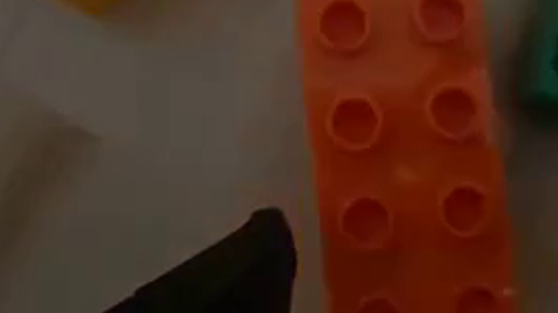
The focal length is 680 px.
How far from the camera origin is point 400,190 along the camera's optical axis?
0.361 feet

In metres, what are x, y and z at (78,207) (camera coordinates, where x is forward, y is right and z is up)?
(0.138, -0.037, -0.010)

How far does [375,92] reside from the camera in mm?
112

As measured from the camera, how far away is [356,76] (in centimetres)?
11.2

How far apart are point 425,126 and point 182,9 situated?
5.5 cm

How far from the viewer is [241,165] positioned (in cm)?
13.4

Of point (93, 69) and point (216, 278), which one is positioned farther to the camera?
point (93, 69)

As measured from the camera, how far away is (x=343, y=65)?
0.113 meters

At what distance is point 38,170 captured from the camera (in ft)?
0.455

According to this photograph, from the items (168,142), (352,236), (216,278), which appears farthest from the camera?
(168,142)

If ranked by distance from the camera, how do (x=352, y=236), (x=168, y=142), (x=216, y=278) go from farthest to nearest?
(x=168, y=142)
(x=352, y=236)
(x=216, y=278)

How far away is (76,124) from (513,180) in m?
0.085

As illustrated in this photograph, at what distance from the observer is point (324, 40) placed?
0.111 m

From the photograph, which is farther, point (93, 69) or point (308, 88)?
point (93, 69)

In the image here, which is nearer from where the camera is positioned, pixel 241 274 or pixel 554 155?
pixel 241 274

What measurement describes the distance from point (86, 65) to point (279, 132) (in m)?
0.039

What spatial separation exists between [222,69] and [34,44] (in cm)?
3.6

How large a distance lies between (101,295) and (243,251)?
5.7 centimetres

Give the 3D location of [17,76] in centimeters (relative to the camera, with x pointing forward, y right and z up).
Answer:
(13.9, -4.9, 1.6)

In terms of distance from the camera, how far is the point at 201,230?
13.5 centimetres

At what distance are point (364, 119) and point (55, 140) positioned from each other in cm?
6.2

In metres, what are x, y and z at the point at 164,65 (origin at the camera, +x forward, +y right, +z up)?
(0.136, -0.021, 0.018)

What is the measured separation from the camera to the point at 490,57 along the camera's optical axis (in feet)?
0.424
